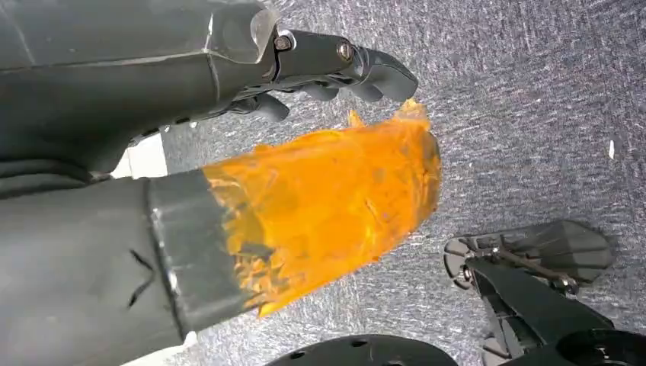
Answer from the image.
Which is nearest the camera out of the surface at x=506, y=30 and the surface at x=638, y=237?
the surface at x=638, y=237
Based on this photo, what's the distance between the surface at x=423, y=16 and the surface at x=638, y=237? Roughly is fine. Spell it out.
forty-one centimetres
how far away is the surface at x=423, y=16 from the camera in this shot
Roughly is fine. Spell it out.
fifty-one centimetres
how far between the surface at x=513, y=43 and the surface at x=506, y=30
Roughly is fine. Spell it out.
two centimetres
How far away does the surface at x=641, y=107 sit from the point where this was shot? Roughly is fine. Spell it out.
thirty-seven centimetres
